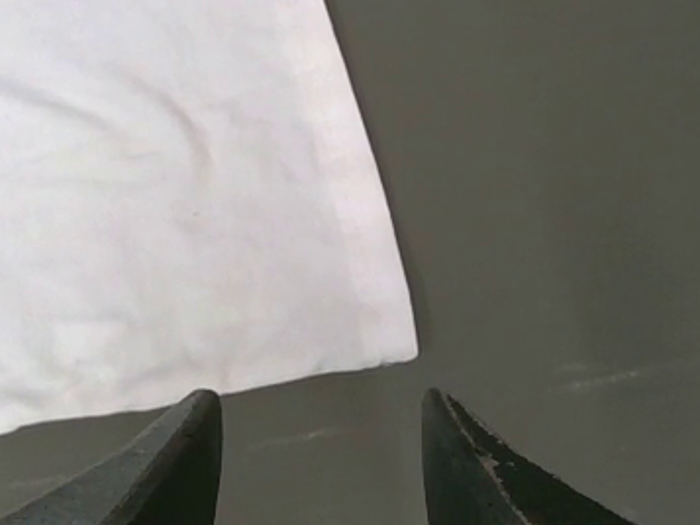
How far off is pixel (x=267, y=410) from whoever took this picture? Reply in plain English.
The estimated depth of pixel (x=267, y=410) from the camera is 28.8 cm.
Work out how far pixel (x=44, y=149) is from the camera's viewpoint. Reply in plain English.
Pixel (x=44, y=149) sits 31.7 cm from the camera.
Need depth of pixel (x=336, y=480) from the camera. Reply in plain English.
The distance from the camera to pixel (x=336, y=480) is 28.1 cm.
